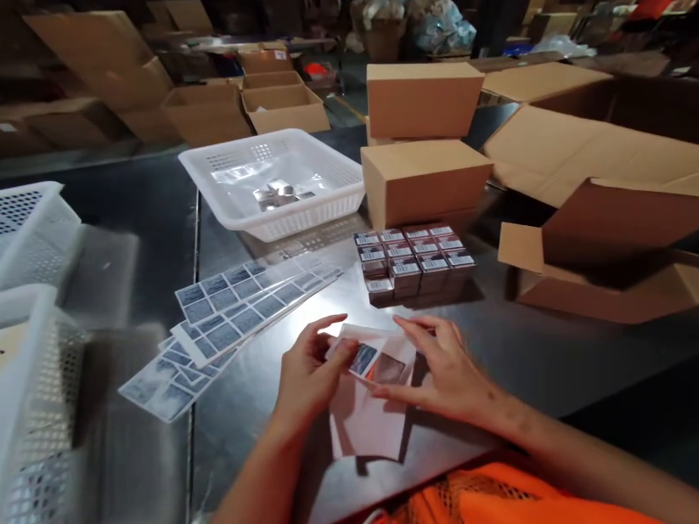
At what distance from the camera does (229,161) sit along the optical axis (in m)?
0.73

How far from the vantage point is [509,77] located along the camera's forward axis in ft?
2.05

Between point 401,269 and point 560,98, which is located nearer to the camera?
point 401,269

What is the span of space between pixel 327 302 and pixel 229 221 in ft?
3.68

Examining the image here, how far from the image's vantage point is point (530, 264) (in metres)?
0.35

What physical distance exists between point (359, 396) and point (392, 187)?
0.35 meters

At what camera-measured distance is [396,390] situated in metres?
0.29

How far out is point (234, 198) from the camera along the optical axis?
0.65m

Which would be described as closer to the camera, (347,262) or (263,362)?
(263,362)

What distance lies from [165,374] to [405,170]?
51.1 centimetres

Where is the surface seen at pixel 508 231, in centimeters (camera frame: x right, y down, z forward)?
(25.2, -6.4, 39.9)

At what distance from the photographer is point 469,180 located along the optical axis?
0.38 m

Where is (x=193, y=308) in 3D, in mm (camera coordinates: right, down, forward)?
(-261, 103, 492)

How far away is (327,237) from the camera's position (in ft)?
1.92

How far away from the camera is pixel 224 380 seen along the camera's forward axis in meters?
0.41

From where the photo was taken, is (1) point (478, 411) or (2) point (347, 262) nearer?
(1) point (478, 411)

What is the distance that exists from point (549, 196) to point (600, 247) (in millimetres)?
146

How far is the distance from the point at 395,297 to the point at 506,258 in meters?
0.19

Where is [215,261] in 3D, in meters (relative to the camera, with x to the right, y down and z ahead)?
(-0.269, -0.004, 0.574)

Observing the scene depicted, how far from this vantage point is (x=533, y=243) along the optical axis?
14.85 inches

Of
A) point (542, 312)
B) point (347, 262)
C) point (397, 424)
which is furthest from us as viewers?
point (347, 262)

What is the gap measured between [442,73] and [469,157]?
0.17 meters

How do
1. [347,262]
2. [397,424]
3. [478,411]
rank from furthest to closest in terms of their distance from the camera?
[347,262] > [397,424] > [478,411]
